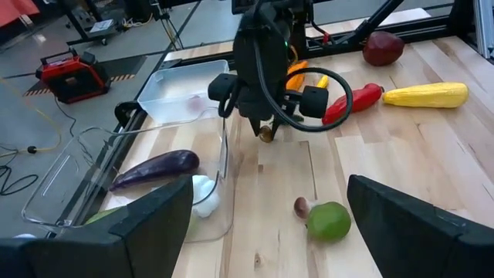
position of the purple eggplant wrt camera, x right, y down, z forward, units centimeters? (-11.7, 3.5, 40.9)
